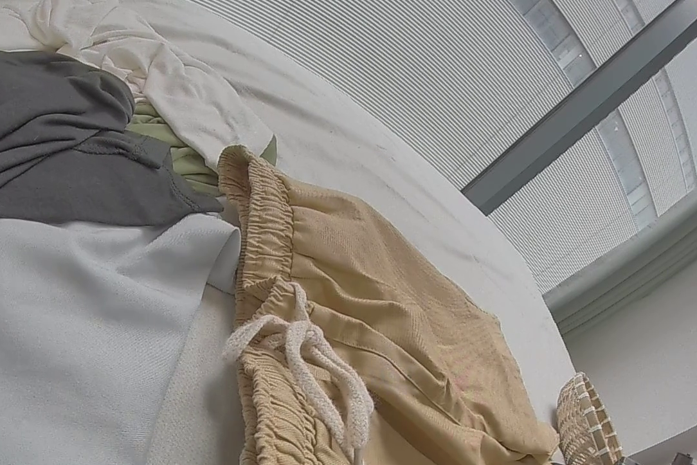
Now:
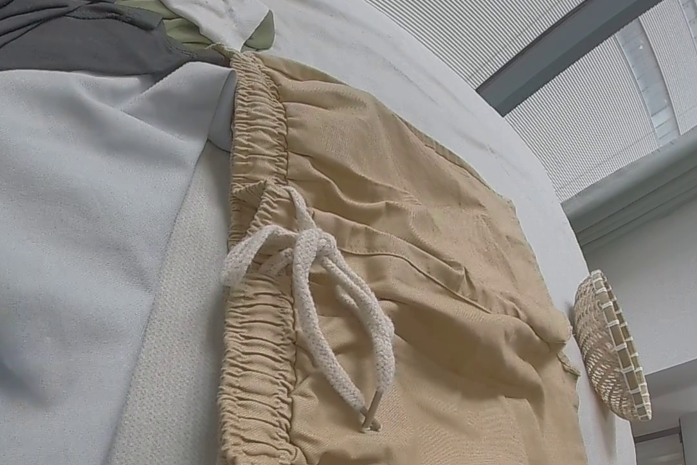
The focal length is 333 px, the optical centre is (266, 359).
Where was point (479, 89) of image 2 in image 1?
[466, 190]
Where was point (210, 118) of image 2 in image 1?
[209, 272]
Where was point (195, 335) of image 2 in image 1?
out of view
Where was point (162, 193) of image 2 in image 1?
[155, 362]
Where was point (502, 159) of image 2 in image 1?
[486, 265]
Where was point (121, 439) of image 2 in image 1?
out of view
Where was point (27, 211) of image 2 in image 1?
[22, 391]
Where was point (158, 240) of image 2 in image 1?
[149, 412]
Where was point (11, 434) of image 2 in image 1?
out of view
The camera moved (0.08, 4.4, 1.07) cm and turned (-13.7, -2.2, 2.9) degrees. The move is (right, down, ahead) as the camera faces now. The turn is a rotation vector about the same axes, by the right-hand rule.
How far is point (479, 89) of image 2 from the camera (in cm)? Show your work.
In image 1: (466, 190)
Lens distortion: too large to triangulate
Estimated depth ≈ 95.2 cm
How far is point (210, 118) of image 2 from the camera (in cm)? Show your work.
In image 1: (209, 272)
Lens distortion: too large to triangulate
Estimated depth ≈ 16.0 cm
